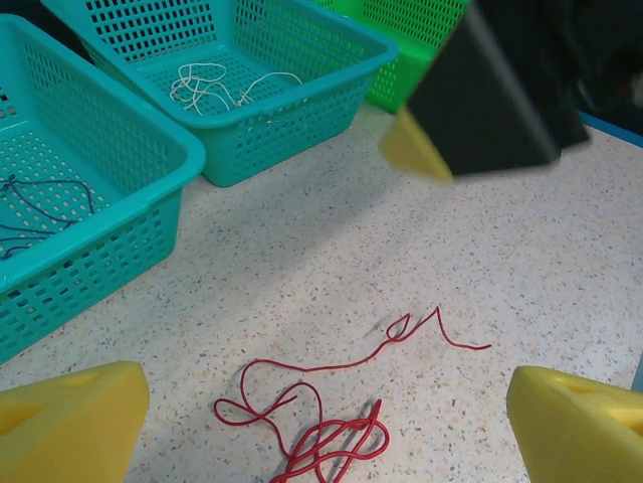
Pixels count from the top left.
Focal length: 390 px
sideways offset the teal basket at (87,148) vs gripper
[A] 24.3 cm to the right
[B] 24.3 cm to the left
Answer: [B]
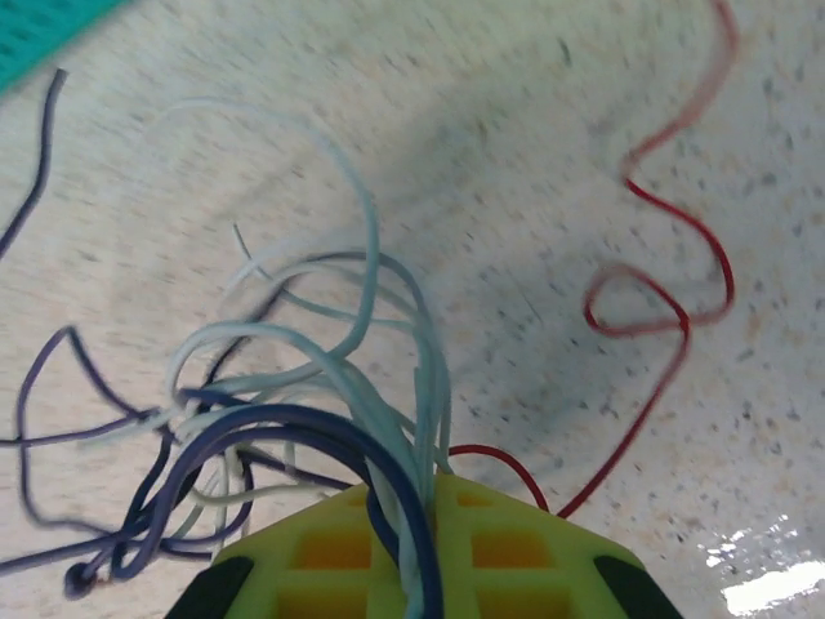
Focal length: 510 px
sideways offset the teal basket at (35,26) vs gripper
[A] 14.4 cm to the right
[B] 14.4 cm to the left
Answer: [B]
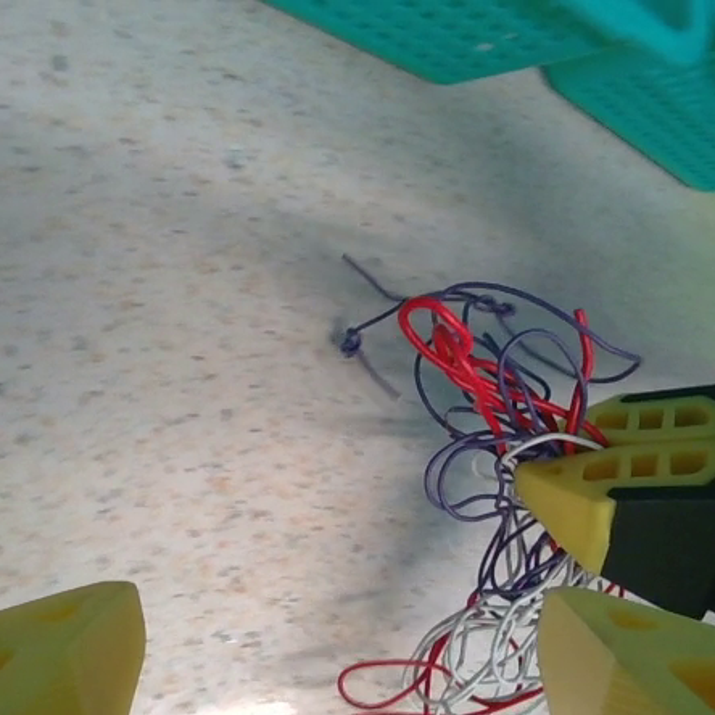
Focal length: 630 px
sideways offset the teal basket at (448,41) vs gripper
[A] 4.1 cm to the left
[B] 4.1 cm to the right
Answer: [B]
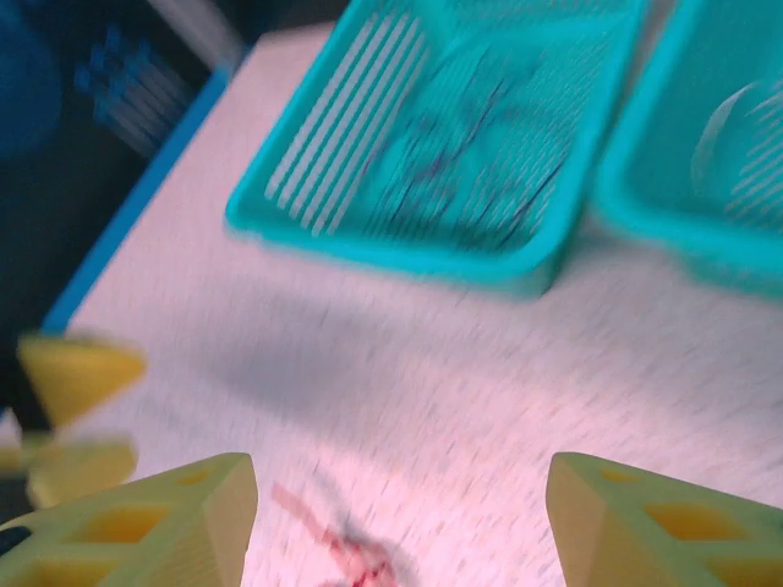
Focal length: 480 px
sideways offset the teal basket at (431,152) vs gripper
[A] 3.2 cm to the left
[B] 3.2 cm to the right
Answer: [B]
